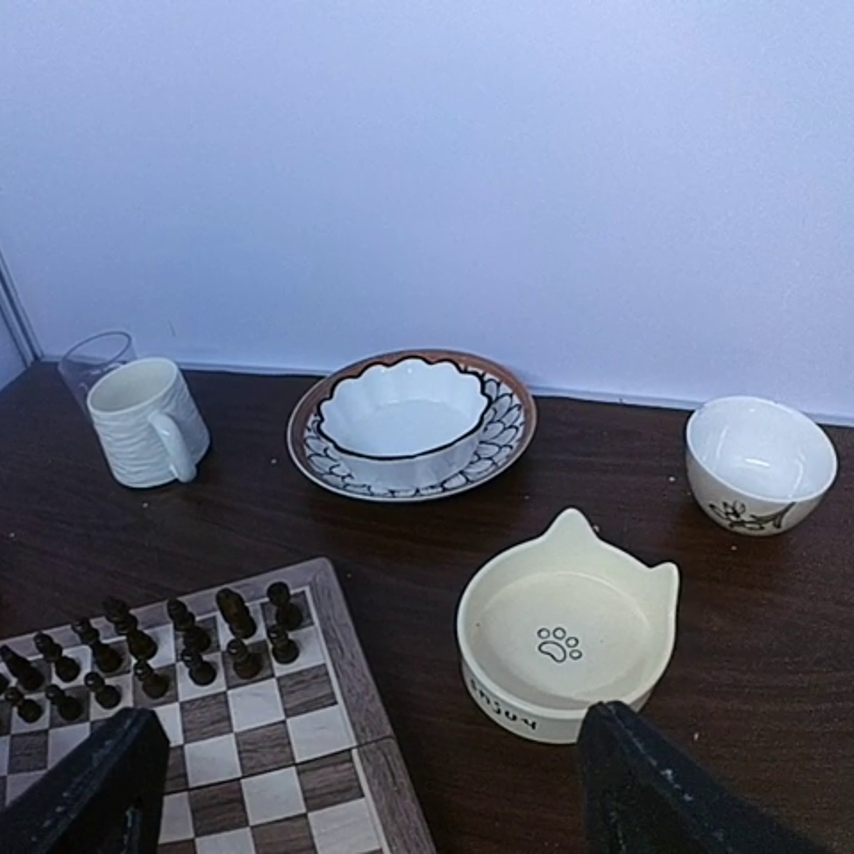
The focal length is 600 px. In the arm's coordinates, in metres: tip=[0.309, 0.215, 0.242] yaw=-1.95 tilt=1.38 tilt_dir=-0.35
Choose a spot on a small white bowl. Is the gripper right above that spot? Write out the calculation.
Small white bowl: at (758, 463)
Spot straight below the gripper: below the image
Gap right in the image ≈ 0.272 m
Gap up in the image ≈ 0.262 m
Image right, in the arm's axes = (cos(yaw), sin(yaw)) = (cos(-1.95), sin(-1.95)) = (-0.370, -0.929)
Image up, in the arm's axes = (-sin(yaw), cos(yaw)) = (0.929, -0.370)
Move = gap right × image right + gap up × image up = 0.272 × (-0.370, -0.929) + 0.262 × (0.929, -0.370) = (0.143, -0.350) m
New position = tip + move = (0.309, 0.215) + (0.143, -0.350) = (0.452, -0.135) m
Length of the move = √(0.143² + (-0.350)²) = 0.378 m
Lined up (within 0.02 m)? 0.378 ≥ 0.02, so no
